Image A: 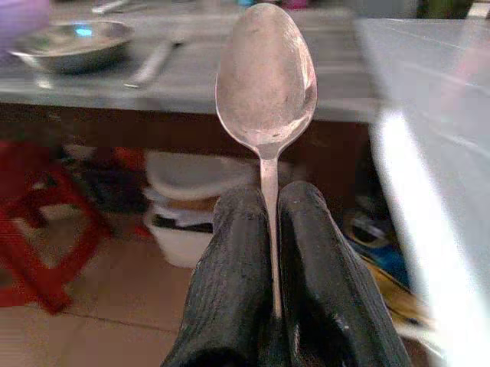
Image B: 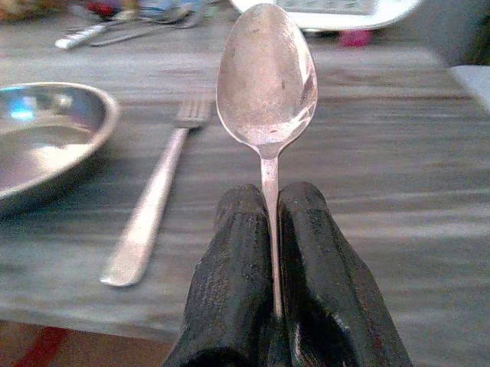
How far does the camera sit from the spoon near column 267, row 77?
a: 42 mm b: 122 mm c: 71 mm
b

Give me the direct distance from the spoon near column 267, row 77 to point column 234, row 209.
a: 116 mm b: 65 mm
b

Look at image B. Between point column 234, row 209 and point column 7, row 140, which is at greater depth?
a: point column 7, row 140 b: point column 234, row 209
a

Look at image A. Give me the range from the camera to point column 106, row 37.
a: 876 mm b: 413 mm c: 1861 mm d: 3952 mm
b

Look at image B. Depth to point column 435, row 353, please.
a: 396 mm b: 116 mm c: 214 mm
b

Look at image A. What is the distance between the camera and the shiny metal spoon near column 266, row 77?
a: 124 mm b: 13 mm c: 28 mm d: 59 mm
a

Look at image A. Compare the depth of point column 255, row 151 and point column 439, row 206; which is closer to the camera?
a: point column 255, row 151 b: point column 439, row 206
a

